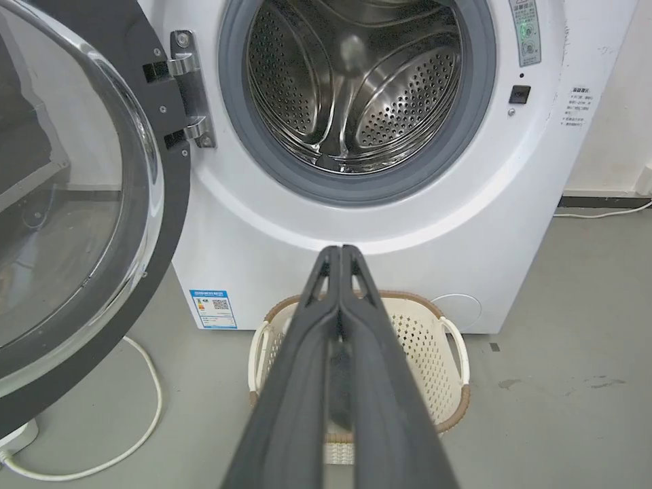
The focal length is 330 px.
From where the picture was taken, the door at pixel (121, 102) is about twenty-six centimetres away.
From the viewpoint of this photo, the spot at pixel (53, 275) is thirty-four centimetres away.
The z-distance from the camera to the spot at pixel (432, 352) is fifty-four centimetres.
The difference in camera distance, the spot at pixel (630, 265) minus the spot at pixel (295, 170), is thirty-three centimetres.
